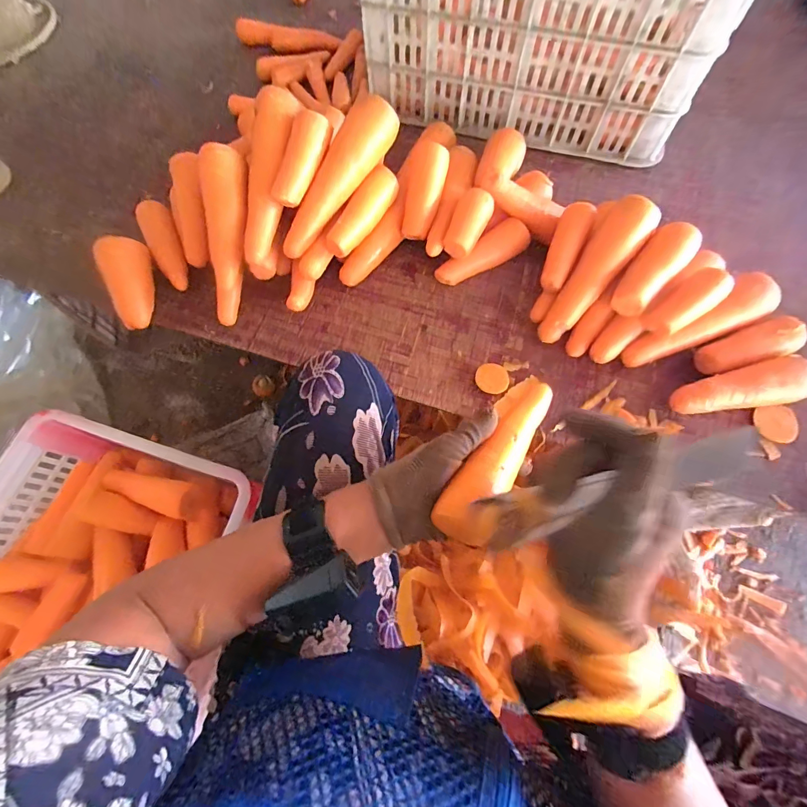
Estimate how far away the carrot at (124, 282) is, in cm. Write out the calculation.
Endpoints: (107, 235), (147, 327)
Physical span ≈ 13.2 cm
Span in pixels = √((147 − 107)² + (327 − 235)²) = 100 px
Focal length ≈ 380 px
Depth = focal length × physical span / span in pixels = 380 × 13.2 / 100 = 50.2 cm
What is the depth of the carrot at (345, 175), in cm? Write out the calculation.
Endpoints: (387, 101), (284, 255)
Physical span ≈ 23.2 cm
Span in pixels = √((387 − 284)² + (255 − 101)²) = 185 px
Depth = focal length × physical span / span in pixels = 380 × 23.2 / 185 = 47.7 cm
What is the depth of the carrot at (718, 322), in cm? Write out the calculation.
Endpoints: (621, 361), (777, 283)
Physical span ≈ 22.1 cm
Span in pixels = √((777 − 621)² + (361 − 283)²) = 174 px
Depth = focal length × physical span / span in pixels = 380 × 22.1 / 174 = 48.3 cm
